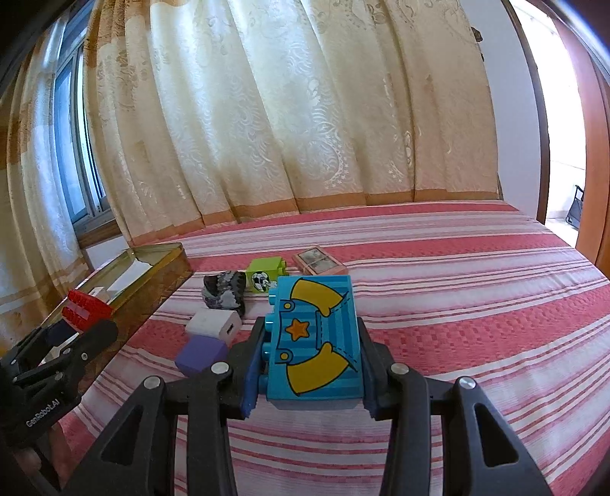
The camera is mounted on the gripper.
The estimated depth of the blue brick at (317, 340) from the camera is 0.09 metres.
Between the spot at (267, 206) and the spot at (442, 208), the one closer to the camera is the spot at (442, 208).
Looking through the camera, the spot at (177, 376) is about 0.17 metres away.
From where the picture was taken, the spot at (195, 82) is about 0.39 metres away.
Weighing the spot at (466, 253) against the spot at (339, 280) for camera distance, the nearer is the spot at (339, 280).
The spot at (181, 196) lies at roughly 0.51 metres from the camera.
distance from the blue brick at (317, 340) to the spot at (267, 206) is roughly 0.46 metres
